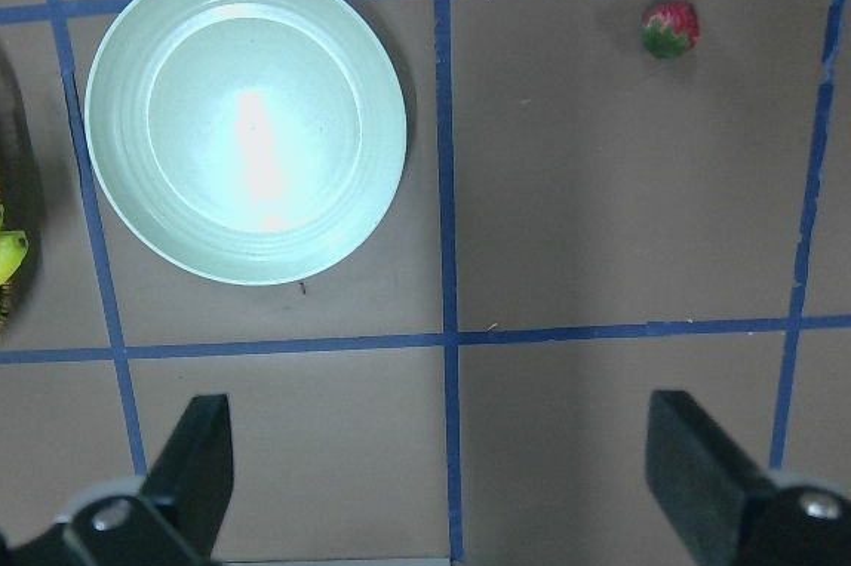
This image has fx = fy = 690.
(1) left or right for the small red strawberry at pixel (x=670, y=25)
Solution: Right.
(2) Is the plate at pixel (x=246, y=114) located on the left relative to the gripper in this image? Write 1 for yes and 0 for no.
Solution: 1
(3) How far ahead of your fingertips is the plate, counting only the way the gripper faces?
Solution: 29.5 centimetres.
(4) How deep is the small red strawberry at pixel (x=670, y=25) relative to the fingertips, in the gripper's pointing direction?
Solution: 26.8 centimetres.
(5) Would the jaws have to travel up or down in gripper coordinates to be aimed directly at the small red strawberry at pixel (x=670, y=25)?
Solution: Up.
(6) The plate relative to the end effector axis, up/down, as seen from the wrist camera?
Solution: 5.7 centimetres up.
